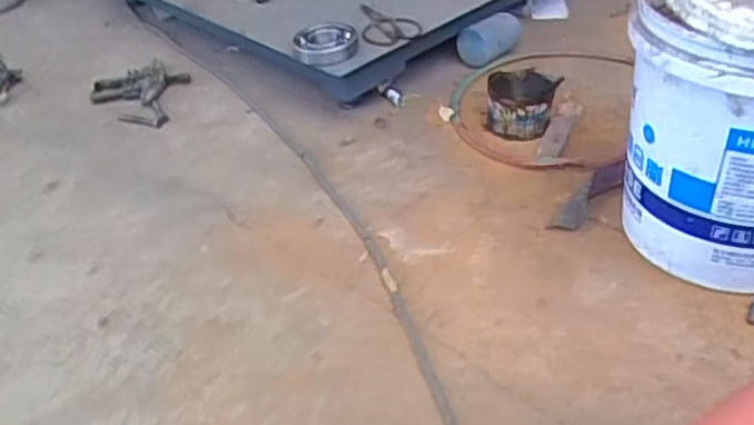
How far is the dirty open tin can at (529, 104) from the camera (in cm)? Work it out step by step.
Edge pixels: (486, 79), (564, 79)
Real size across the view ≈ 12.4 cm
Size in the image = 564 - 486 = 78 px
Focal length ≈ 680 px
Depth = focal length × real size / size in the image = 680 × 12.4 / 78 = 108.1 cm
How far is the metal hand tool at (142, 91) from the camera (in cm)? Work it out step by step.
Edge pixels: (94, 80), (166, 122)
Real size across the view ≈ 15.7 cm
Size in the image = √((166 - 94)² + (122 - 80)²) = 83 px
Depth = focal length × real size / size in the image = 680 × 15.7 / 83 = 128.6 cm
